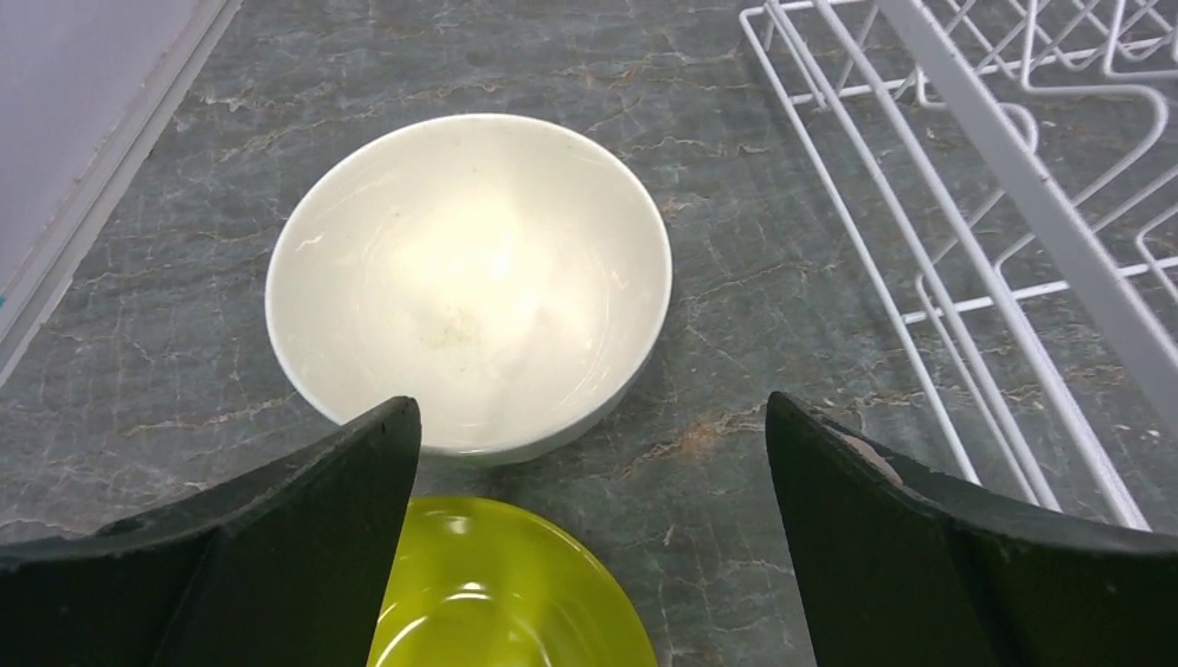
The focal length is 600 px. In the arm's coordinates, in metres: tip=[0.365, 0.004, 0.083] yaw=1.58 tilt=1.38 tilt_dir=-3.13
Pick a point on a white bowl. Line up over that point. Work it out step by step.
White bowl: at (470, 285)
Where the gripper would land: (591, 420)
Offset right in the image ≈ -0.046 m
Offset up in the image ≈ 0.069 m
Image right, in the arm's axes = (cos(yaw), sin(yaw)) = (cos(1.58), sin(1.58)) = (-0.009, 1.000)
Image up, in the arm's axes = (-sin(yaw), cos(yaw)) = (-1.000, -0.009)
Move = offset right × image right + offset up × image up = -0.046 × (-0.009, 1.000) + 0.069 × (-1.000, -0.009) = (-0.069, -0.047) m
Target = tip + move = (0.365, 0.004) + (-0.069, -0.047) = (0.296, -0.043) m
Length of the move = √((-0.069)² + (-0.047)²) = 0.083 m
Lined up before moving (within 0.02 m)? 0.083 ≥ 0.02, so no
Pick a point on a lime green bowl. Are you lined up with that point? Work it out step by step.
Lime green bowl: at (507, 591)
Where the gripper would land: (591, 420)
Offset right in the image ≈ -0.027 m
Offset up in the image ≈ -0.036 m
Image right, in the arm's axes = (cos(yaw), sin(yaw)) = (cos(1.58), sin(1.58)) = (-0.009, 1.000)
Image up, in the arm's axes = (-sin(yaw), cos(yaw)) = (-1.000, -0.009)
Move = offset right × image right + offset up × image up = -0.027 × (-0.009, 1.000) + (-0.036) × (-1.000, -0.009) = (0.036, -0.027) m
Target = tip + move = (0.365, 0.004) + (0.036, -0.027) = (0.401, -0.023) m
Length of the move = √(0.036² + (-0.027)²) = 0.045 m
Lined up (within 0.02 m)? 0.045 ≥ 0.02, so no
